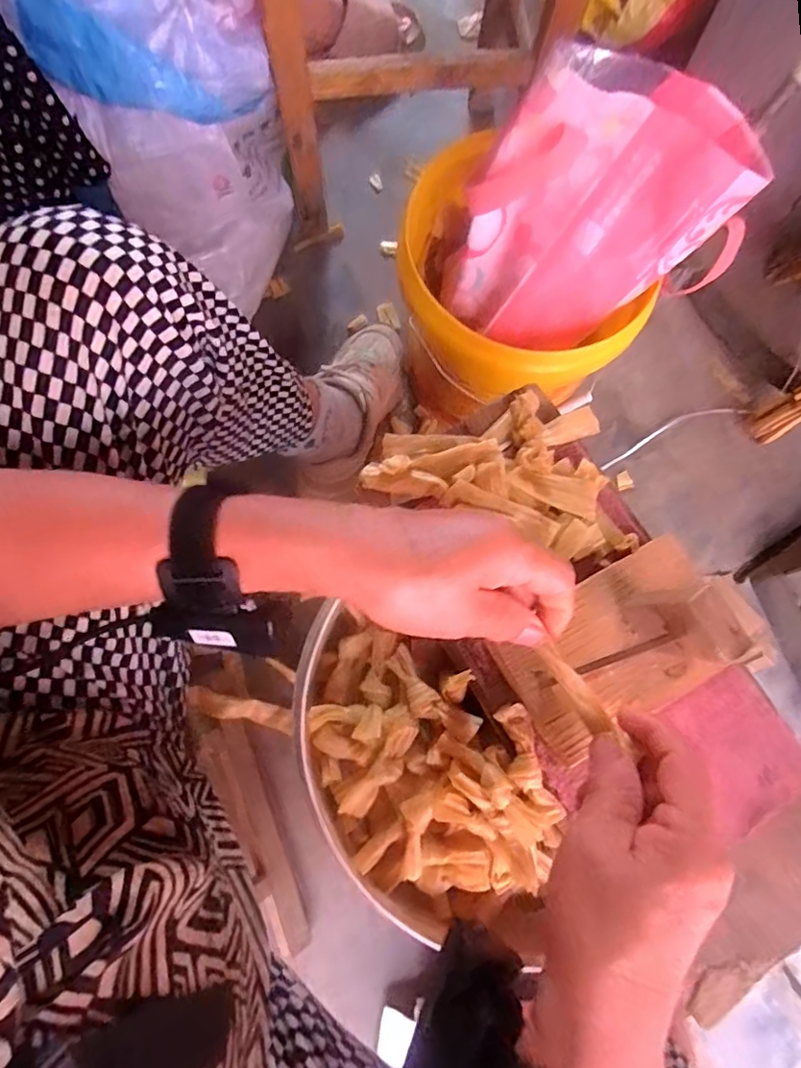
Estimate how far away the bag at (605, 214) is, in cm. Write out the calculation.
Endpoints: (680, 71), (521, 349)
Actual size ~ 28.2 cm
Size in pixels = sqrt((680 - 521)**2 + (349 - 71)**2) = 320 px
Focal length ~ 570 px
Distance = focal length * actual size / size in pixels = 570 * 28.2 / 320 = 50.2 cm
